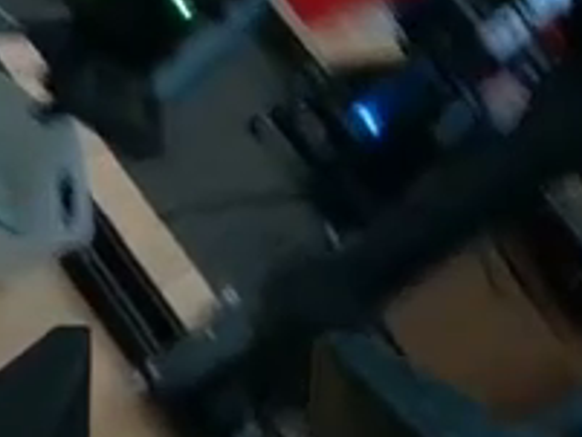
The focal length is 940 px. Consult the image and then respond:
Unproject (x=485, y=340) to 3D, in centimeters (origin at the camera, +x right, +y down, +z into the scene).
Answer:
(43.7, 28.5, 230.7)

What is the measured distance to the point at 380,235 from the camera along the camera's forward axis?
68.4cm

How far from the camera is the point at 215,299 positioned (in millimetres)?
904

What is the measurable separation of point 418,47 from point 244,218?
2.932ft

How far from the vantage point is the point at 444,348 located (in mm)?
2344

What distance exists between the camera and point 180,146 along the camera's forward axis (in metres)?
3.16

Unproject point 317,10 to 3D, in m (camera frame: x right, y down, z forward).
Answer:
(0.049, -0.480, 2.203)

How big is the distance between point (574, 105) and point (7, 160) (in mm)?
417

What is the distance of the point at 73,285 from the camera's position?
74.4cm

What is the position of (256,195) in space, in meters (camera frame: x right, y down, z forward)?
(-0.139, -0.082, 3.384)

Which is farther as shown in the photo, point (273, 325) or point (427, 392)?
point (273, 325)

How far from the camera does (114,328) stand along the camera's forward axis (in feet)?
2.45

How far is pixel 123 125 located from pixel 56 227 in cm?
20.6

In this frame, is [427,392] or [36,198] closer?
[427,392]

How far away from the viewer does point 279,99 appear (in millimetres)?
4059

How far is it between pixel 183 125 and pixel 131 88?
2800mm

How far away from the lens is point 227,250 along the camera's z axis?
2973mm

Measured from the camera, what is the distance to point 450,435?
3.14 inches

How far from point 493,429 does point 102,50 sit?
1.521 ft

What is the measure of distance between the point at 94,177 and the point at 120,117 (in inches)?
14.58
